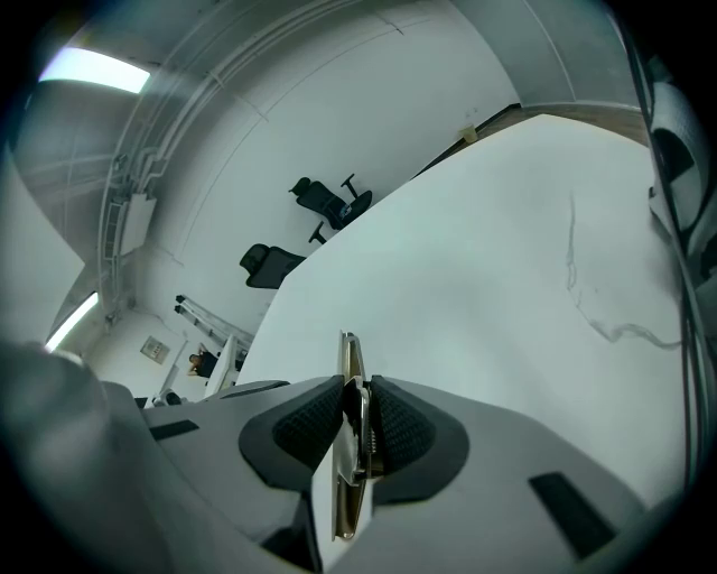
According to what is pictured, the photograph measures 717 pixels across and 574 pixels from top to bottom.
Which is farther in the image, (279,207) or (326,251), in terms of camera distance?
(279,207)

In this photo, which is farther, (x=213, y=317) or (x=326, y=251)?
(x=213, y=317)

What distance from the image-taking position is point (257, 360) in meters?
0.395

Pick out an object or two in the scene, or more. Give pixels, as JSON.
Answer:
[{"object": "clip", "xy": [348, 351]}]

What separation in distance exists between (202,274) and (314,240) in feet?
6.356

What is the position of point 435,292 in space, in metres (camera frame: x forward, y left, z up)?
(0.169, -0.079, -0.001)

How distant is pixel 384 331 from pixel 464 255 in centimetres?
12.2

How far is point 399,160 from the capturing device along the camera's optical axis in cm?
198.6

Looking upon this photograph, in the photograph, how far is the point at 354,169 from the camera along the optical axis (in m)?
1.952

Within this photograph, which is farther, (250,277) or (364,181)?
(364,181)

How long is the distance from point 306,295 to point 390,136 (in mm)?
2549

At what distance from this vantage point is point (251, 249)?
138.4cm

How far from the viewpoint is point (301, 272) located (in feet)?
1.743

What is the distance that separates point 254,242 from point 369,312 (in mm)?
2545

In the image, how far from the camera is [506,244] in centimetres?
13.4

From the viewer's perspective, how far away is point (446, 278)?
0.549 feet

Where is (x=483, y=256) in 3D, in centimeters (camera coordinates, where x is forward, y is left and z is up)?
(14.8, -12.5, 3.6)

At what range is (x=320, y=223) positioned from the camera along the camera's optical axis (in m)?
1.380
